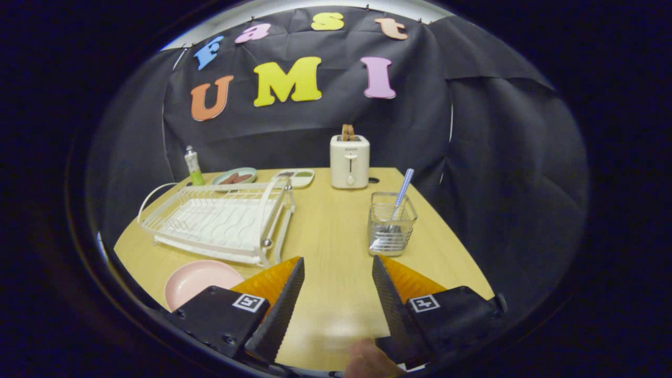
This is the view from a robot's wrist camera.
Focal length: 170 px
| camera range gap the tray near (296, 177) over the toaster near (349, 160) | 13.6 centimeters |
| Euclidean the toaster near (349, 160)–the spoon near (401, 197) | 25.0 centimeters |
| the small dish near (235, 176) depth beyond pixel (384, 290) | 55.5 centimeters |
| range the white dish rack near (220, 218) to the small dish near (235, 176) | 36.3 centimeters |
